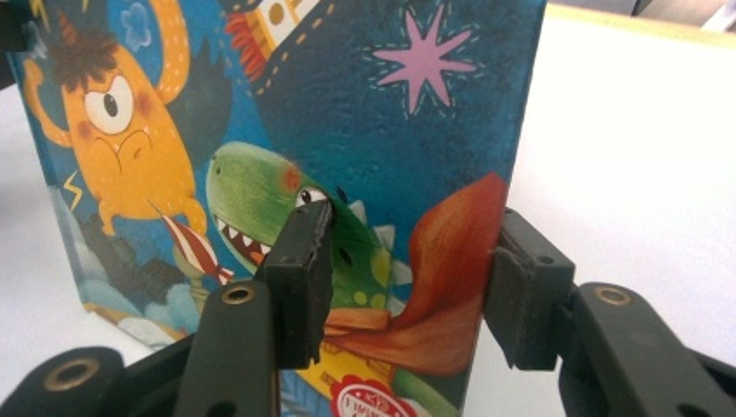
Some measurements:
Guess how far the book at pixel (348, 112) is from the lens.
Around 0.09 metres

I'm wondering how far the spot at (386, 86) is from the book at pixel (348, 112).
Around 0.01 metres

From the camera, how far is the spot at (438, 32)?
Around 0.07 metres

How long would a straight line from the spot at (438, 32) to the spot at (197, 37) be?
Around 0.07 metres

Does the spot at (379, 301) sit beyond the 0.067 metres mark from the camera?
Yes

